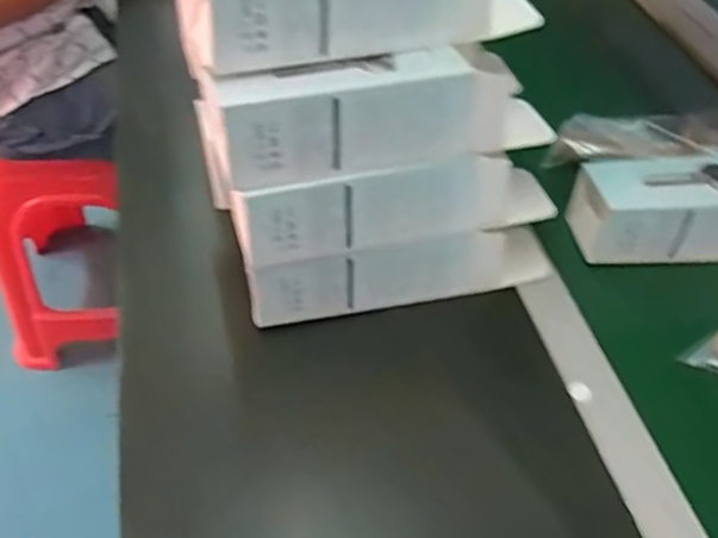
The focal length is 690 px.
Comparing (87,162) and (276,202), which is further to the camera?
(87,162)

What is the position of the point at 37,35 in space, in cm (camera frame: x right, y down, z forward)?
(-44.6, -32.5, 95.2)

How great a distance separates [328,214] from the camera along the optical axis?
45.0 centimetres

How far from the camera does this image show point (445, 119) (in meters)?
0.447

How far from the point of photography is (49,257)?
1533 millimetres

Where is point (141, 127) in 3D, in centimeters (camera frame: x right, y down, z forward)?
(-31.6, -20.4, 99.4)

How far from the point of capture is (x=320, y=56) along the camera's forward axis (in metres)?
0.419

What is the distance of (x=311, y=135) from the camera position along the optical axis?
0.414 meters

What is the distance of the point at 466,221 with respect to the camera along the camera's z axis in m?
0.494

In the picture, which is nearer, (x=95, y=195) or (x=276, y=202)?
(x=276, y=202)

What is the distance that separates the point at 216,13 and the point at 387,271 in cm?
21.0

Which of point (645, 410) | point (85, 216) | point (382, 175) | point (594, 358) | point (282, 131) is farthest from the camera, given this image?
point (85, 216)

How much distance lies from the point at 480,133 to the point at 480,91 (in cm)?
3.0

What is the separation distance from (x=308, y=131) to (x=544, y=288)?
242 millimetres

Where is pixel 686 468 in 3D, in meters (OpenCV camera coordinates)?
(0.349, 0.213, 0.731)

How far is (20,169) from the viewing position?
3.380 feet

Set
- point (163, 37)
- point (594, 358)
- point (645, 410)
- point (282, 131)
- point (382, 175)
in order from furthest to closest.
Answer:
1. point (163, 37)
2. point (645, 410)
3. point (594, 358)
4. point (382, 175)
5. point (282, 131)

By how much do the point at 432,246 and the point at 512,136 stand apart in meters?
0.095

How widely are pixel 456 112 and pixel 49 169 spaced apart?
794mm

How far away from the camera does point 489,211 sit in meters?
0.495

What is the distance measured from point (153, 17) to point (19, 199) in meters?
0.390

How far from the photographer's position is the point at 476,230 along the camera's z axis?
1.644ft

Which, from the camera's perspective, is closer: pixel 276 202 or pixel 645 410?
pixel 276 202
